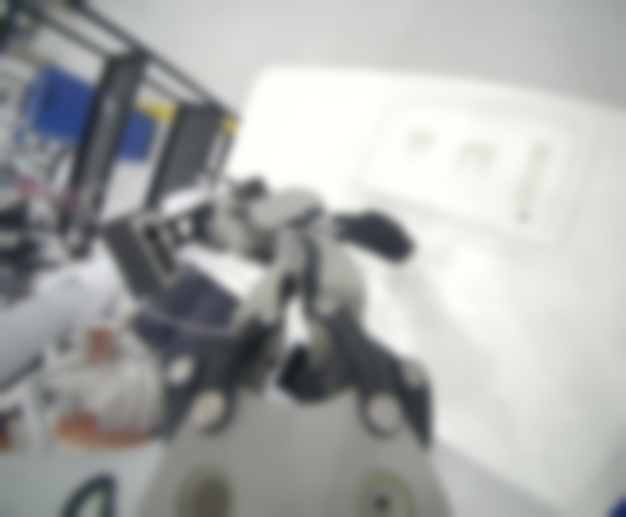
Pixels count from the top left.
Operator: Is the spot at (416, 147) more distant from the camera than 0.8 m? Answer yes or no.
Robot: No.
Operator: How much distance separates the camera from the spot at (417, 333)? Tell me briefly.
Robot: Roughly 0.41 m from the viewpoint.
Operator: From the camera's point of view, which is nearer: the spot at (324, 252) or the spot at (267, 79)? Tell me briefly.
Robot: Going with the spot at (324, 252).
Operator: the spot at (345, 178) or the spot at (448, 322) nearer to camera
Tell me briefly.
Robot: The spot at (448, 322) is closest.
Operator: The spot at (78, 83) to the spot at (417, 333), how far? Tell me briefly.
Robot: I get 2.21 m.
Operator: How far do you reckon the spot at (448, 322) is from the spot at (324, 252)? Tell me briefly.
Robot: Around 0.40 m, point to point.
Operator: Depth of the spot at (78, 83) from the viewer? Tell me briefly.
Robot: Estimated at 1.33 m.
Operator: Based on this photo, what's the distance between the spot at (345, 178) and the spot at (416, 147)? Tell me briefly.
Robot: Roughly 0.15 m in a straight line.
